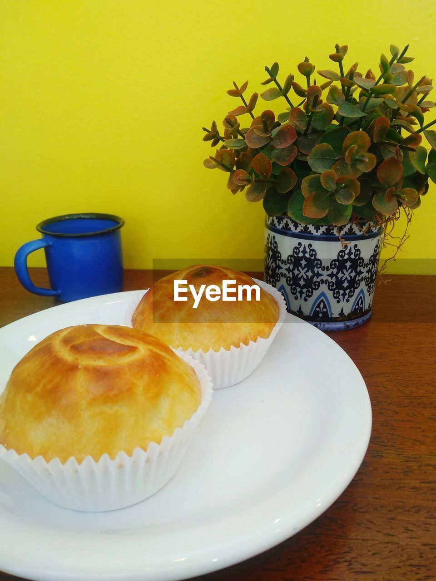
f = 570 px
The blue and white patterned pot at (323, 271) has a width of 81 mm.
A gripper closing on the blue enamel mug at (76, 255) needs an opening of about 77 mm.
The range from the camera to the black rim on mug at (79, 217) is 426 mm.
The distance between the camera and the white paper cupcake liner at (235, 356) comes out to 319 mm.
Of the blue enamel mug at (76, 255) and the golden brown pastry at (206, 313), the one nearer the lens is the golden brown pastry.
The blue and white patterned pot at (323, 271) lies at a distance from the white paper cupcake liner at (235, 356) of about 85 mm.
The estimate for the length of the white paper cupcake liner at (235, 356) is 83 mm.
